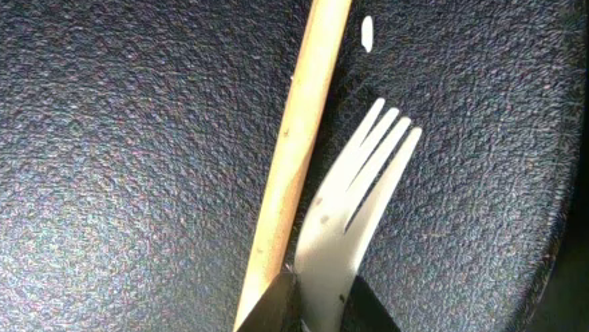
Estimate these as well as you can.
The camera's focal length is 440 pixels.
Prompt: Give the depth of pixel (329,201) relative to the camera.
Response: 3.6 inches.

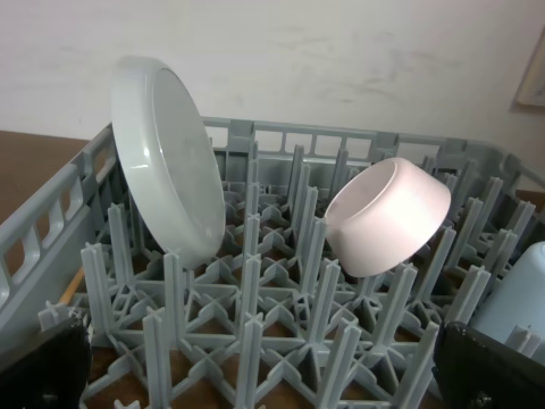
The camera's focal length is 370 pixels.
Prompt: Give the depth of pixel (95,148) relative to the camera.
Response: 14.0 inches.

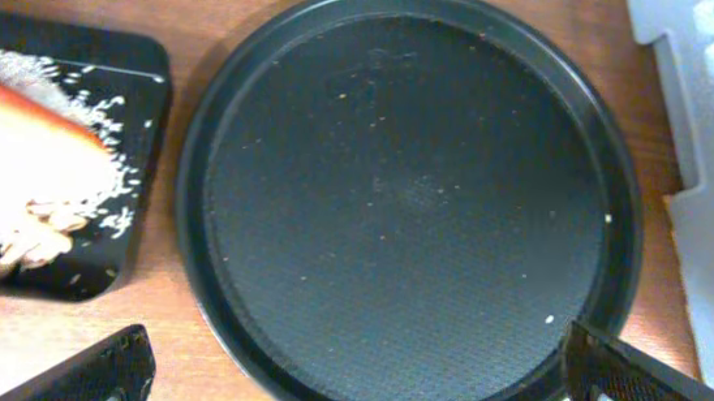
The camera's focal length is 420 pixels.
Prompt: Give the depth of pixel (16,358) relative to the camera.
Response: 10.8 inches.

